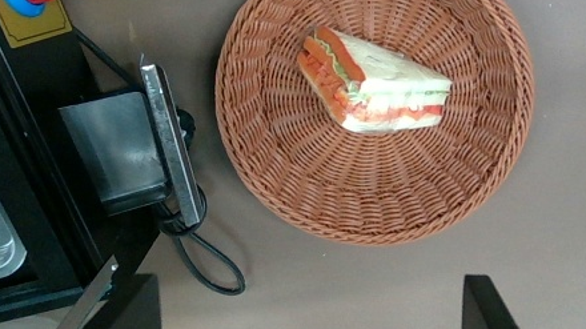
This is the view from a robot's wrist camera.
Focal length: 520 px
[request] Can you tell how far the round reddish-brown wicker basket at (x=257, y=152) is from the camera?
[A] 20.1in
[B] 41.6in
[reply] [A] 20.1in
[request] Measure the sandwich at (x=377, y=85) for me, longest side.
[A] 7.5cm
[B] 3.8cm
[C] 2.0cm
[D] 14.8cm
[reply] [D] 14.8cm
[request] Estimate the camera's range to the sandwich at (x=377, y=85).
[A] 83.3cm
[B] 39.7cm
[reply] [B] 39.7cm
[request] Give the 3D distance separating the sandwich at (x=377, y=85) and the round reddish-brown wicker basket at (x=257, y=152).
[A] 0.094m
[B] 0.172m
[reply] [B] 0.172m
